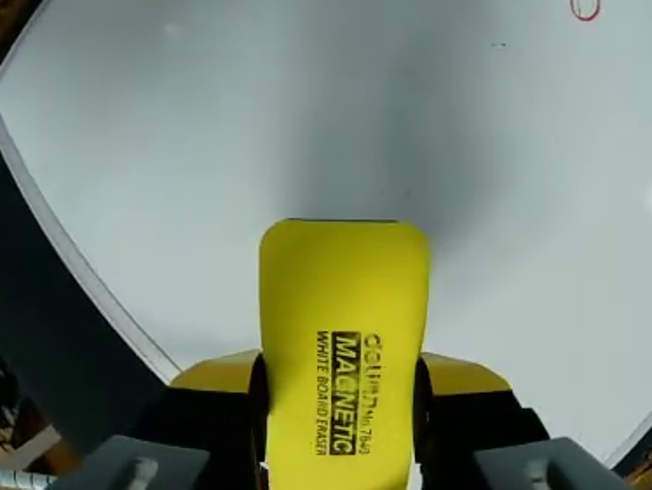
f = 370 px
Query: Estimate how far from the lens the spot at column 595, row 276 is. Answer in meters.
Result: Looks like 0.171 meters.
Query: Need the farther of the spot at column 502, row 67 and the spot at column 53, row 110 from the camera.
Result: The spot at column 53, row 110 is further away.
Query: what is distance between the spot at column 520, row 285 and the spot at column 53, row 110
Answer in meters.
Result: Close to 0.317 meters.
Query: Distance from camera to the spot at column 210, row 231: does it exceed 0.08 meters?
Result: yes
Query: Distance of the spot at column 199, row 72 relative to the spot at column 182, row 82, in meters?
Result: Straight line: 0.012 meters.
Query: How far is the spot at column 520, row 285 from where the picture was taken, in meters?
Result: Its depth is about 0.177 meters.
Query: Please compute the straight-line distance between the spot at column 502, row 67 and the spot at column 595, row 276. Answer in meters.
Result: It's about 0.131 meters.
